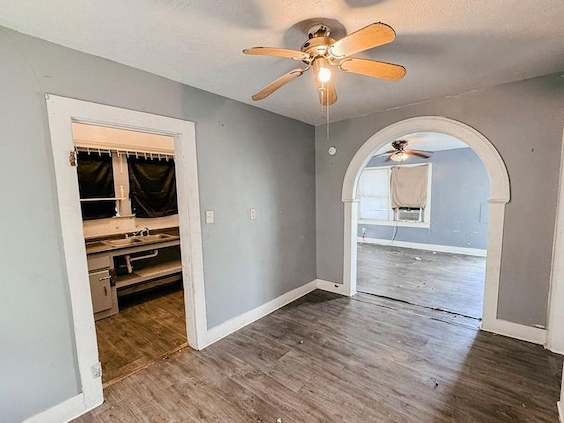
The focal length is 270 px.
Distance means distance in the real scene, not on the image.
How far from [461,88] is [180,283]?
4294mm

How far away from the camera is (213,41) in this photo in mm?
1702

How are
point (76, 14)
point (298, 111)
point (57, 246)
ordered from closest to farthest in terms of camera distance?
point (76, 14)
point (57, 246)
point (298, 111)

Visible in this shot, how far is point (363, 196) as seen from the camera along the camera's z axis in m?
7.66

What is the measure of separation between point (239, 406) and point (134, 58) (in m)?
2.47

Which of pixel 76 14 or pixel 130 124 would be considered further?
pixel 130 124

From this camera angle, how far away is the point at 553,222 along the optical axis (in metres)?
2.28

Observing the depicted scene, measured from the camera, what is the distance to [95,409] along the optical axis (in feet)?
5.85

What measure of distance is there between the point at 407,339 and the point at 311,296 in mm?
1367

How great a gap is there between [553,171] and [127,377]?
154 inches

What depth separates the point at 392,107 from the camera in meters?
3.03

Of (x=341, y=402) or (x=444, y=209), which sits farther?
(x=444, y=209)

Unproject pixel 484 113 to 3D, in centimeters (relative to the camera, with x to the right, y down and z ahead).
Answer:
(192, -92, 256)

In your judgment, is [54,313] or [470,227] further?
[470,227]

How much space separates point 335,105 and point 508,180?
180 centimetres

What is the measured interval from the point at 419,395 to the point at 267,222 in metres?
2.10

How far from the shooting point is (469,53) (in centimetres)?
187

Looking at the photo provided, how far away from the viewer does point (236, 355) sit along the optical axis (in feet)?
7.72

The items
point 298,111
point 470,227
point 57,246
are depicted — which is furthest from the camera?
point 470,227

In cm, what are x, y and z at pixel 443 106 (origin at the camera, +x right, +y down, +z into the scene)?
(165, -106, 277)

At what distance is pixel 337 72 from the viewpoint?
7.04ft

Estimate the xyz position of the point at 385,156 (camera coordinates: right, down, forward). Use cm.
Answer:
(266, -139, 692)

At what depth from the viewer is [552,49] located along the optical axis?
5.98ft
